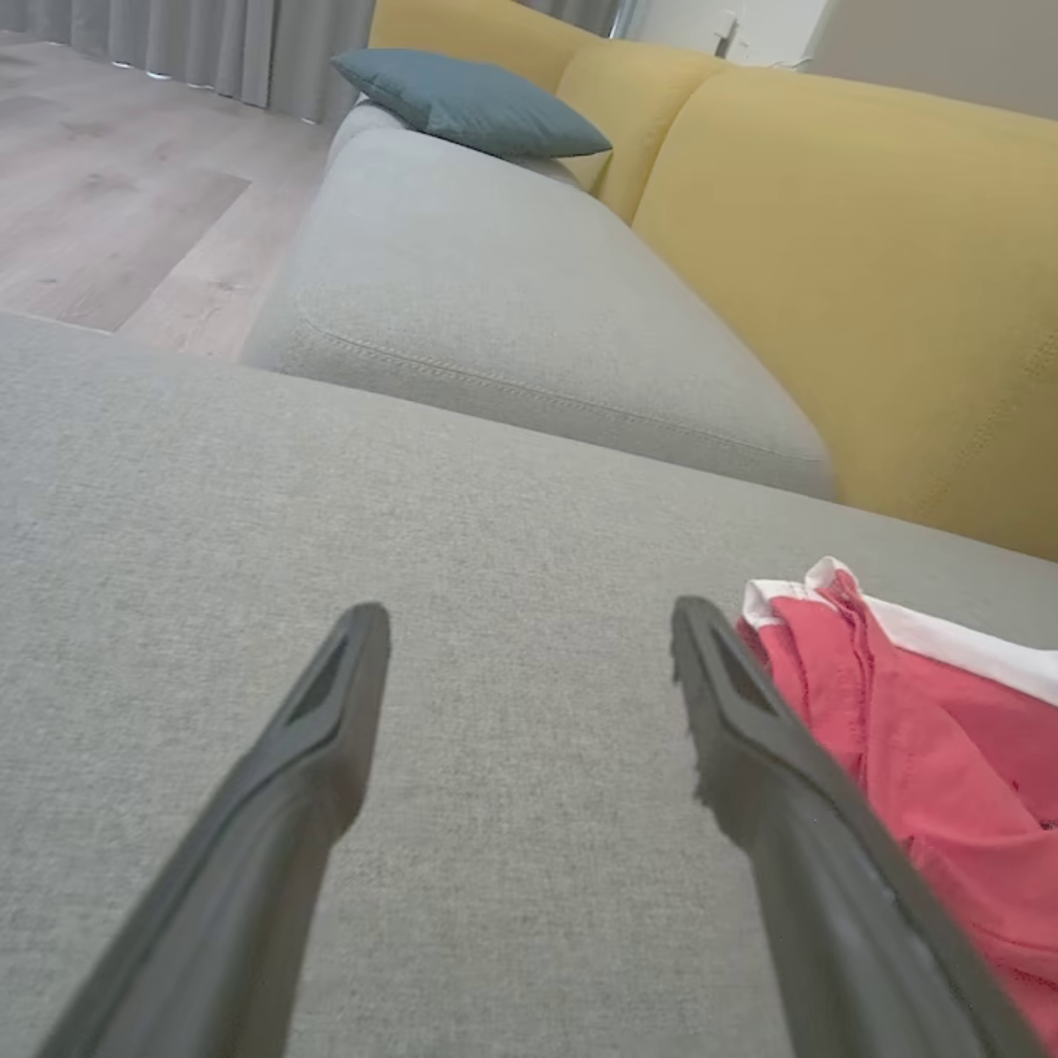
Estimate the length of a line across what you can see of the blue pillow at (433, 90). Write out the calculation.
True span ≈ 65.5 cm
Endpoints: (334, 59), (610, 147)
Apparent span = √((610 − 334)² + (147 − 59)²) = 290 px
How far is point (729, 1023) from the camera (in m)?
0.179
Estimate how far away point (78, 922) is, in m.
0.152
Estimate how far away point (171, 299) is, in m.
1.279
